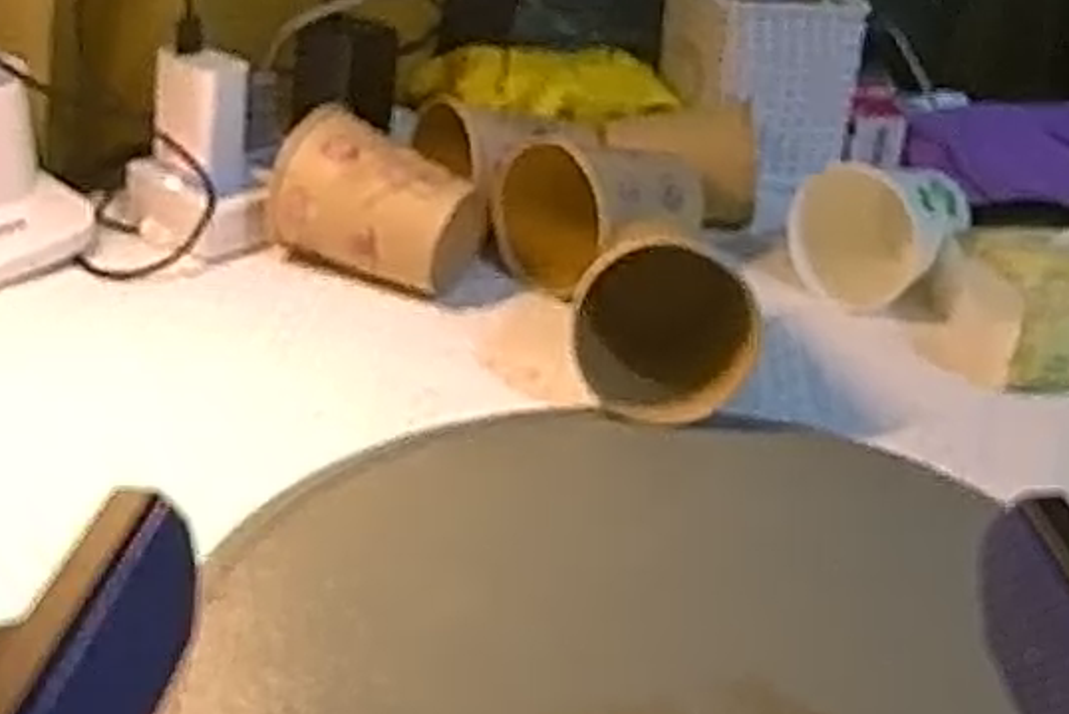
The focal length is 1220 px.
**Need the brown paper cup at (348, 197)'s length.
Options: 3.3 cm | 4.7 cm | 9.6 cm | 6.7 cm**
9.6 cm

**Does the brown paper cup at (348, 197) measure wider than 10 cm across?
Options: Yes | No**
No

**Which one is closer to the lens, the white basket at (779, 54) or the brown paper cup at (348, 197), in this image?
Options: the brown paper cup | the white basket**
the brown paper cup

